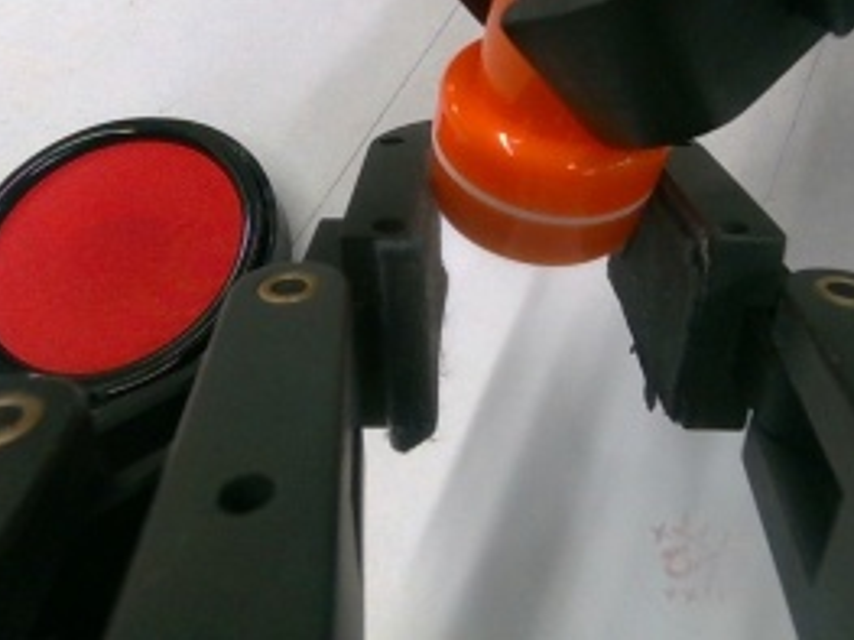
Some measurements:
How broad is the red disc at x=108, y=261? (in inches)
2.2 inches or so.
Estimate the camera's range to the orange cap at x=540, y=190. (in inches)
Close to 2.8 inches.
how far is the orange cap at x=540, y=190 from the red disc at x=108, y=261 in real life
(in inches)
~4.5 inches
